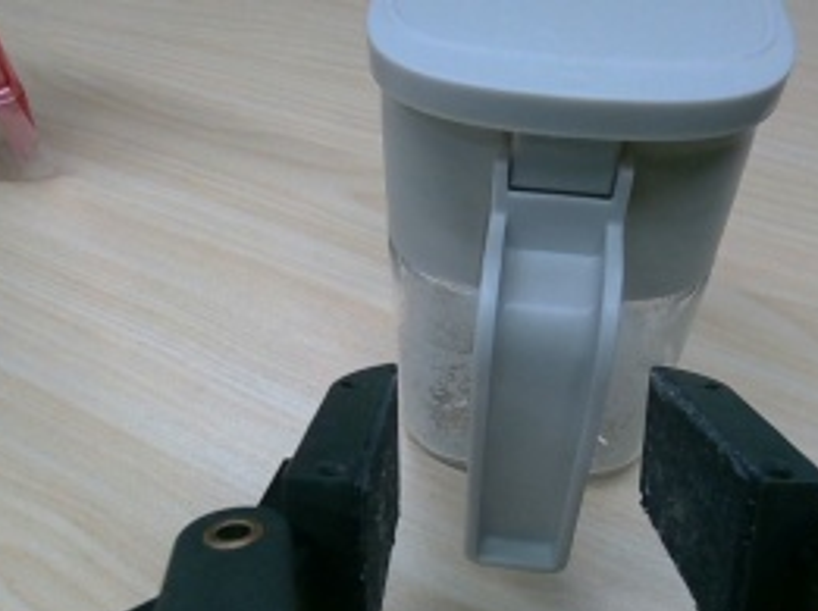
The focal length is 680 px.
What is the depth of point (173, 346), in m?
0.222
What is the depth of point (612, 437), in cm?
17.5
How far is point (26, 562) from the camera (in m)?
0.170
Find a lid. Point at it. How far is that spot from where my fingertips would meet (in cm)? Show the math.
Where the fingertips would meet: at (520, 414), depth ≈ 11.2 cm
Lid: at (590, 70), depth ≈ 10.2 cm
Forward = object depth − fingertip depth = 10.2 − 11.2 = -1.0 cm
Right of the fingertips ≈ 1.0 cm
Down from the fingertips ≈ -5.2 cm
Straight-line distance = √(forward² + right² + down²) = √((-1.0)² + 1.0² + (-5.2)²) = 5.4 cm
